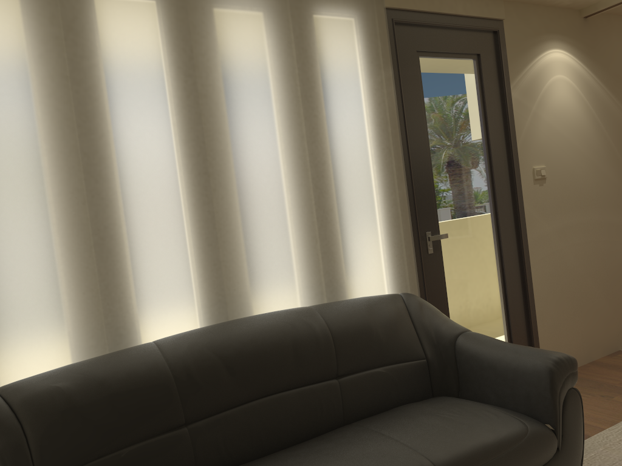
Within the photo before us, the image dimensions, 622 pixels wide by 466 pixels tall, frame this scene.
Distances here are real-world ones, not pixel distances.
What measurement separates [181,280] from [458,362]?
135 centimetres

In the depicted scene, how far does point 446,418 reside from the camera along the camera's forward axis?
214 centimetres

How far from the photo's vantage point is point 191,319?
2.45 meters

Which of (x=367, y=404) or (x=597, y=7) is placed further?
(x=597, y=7)

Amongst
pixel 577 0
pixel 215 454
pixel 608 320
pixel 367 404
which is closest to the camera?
pixel 215 454

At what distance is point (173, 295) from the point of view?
242cm

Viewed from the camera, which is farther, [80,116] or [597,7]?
[597,7]

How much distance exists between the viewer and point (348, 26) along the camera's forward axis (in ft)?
9.66

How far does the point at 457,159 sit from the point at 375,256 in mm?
937

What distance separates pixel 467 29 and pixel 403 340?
210 cm

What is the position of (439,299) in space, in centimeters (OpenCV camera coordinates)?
(78, 40, 327)

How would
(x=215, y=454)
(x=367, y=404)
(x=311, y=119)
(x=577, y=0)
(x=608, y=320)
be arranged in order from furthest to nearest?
(x=608, y=320), (x=577, y=0), (x=311, y=119), (x=367, y=404), (x=215, y=454)

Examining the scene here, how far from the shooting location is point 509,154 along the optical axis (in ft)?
11.9

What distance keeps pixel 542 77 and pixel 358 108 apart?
1643mm

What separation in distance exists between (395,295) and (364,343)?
45 centimetres

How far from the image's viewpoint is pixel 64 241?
7.22ft

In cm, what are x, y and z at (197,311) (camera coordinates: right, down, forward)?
(-52, 36, 247)

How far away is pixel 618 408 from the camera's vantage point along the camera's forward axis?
3.13 meters

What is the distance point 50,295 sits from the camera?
2169mm

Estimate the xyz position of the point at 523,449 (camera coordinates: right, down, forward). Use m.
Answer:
(0.79, 0.81, 2.01)

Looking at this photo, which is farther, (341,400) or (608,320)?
(608,320)

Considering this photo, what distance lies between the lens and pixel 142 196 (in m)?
2.36

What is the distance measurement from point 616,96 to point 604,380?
7.25 feet
